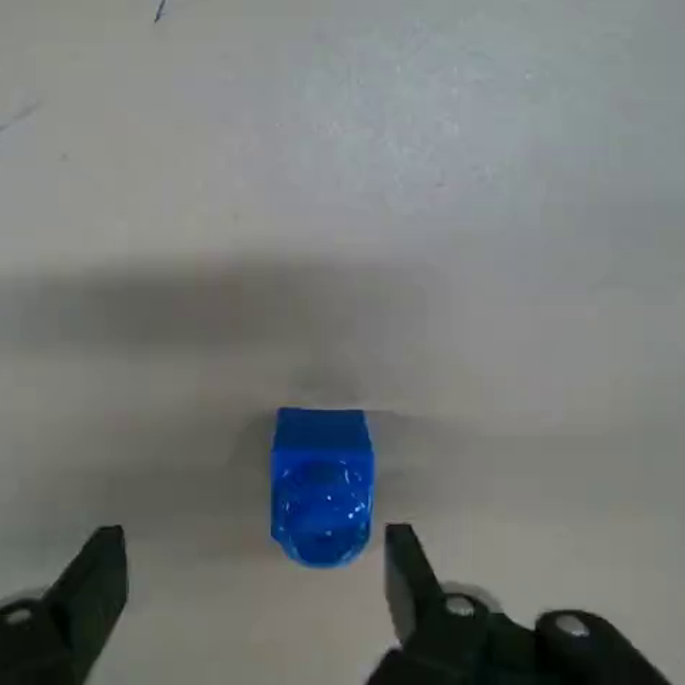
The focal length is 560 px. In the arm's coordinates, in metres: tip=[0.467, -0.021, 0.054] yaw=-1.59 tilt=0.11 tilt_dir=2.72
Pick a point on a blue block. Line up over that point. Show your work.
Blue block: pixel (320, 486)
Going straight down, the gripper lands at: (261, 524)
Gap right in the image ≈ 0.018 m
Gap up in the image ≈ 0.013 m
Image right, in the arm's axes = (cos(yaw), sin(yaw)) = (cos(-1.59), sin(-1.59)) = (-0.019, -1.000)
Image up, in the arm's axes = (-sin(yaw), cos(yaw)) = (1.000, -0.019)
Move = gap right · image right + gap up · image up = 0.018 · (-0.019, -1.000) + 0.013 · (1.000, -0.019) = (0.013, -0.018) m
Target = tip + move = (0.467, -0.021) + (0.013, -0.018) = (0.480, -0.039) m
Distance to move = √(0.013² + (-0.018)²) = 0.022 m
Already lined up (within 0.02 m)? 0.022 ≥ 0.02, so no
